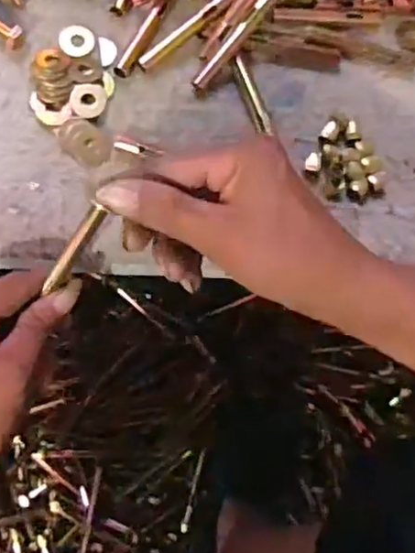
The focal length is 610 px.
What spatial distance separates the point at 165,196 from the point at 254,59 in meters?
0.192

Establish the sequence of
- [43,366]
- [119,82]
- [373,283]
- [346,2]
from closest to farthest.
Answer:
1. [373,283]
2. [119,82]
3. [346,2]
4. [43,366]

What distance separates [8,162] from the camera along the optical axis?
392 millimetres

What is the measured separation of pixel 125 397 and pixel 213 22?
1.404ft

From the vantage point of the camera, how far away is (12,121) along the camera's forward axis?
0.395 metres

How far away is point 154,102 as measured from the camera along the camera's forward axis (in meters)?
0.420

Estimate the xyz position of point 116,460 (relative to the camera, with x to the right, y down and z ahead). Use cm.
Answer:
(-10.3, 20.2, 69.3)

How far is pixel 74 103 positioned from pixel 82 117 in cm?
1.1

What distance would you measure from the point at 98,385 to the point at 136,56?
15.51 inches

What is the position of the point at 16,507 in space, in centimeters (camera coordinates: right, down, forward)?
(-22.2, 26.5, 71.5)

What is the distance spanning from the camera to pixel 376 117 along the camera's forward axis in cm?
44.9

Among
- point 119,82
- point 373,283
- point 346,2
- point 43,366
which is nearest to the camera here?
point 373,283

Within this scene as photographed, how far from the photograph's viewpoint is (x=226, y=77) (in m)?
0.436

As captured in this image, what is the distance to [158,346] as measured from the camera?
2.326ft

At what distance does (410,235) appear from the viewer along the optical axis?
41.8 centimetres

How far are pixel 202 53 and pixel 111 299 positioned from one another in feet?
1.117

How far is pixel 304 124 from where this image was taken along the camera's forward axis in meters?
0.445

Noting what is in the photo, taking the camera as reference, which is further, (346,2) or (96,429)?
(96,429)

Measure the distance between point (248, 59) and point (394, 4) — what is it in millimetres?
118

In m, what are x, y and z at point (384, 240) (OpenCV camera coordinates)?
(0.115, -0.025, 0.417)

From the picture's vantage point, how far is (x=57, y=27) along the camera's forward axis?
1.377 feet

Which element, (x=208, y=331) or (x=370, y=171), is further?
(x=208, y=331)
